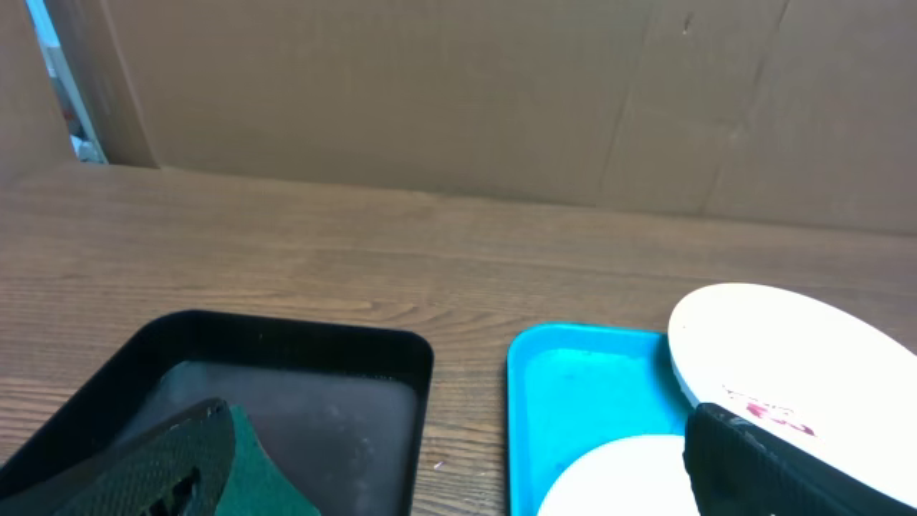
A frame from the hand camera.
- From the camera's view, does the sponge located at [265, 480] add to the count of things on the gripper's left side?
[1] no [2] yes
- 2
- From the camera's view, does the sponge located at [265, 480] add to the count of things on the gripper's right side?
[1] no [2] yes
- 1
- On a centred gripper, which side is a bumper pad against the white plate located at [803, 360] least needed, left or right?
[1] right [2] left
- 2
